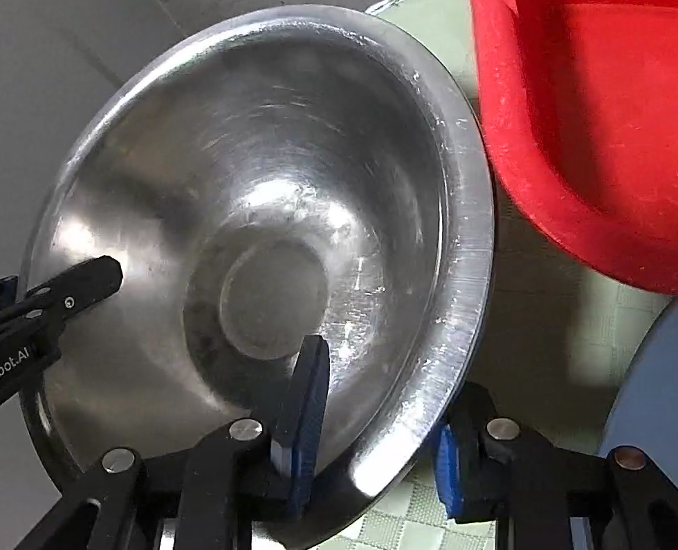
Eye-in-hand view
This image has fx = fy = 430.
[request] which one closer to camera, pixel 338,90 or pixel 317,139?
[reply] That would be pixel 338,90.
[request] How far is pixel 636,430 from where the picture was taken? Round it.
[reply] Around 8 centimeters.
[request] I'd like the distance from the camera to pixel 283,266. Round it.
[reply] Its depth is about 19 centimeters.
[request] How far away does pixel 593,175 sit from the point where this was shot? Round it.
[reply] Depth: 15 centimeters.
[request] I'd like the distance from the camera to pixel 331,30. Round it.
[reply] 13 centimeters from the camera.
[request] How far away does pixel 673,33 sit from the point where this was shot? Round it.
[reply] Pixel 673,33 sits about 15 centimeters away.
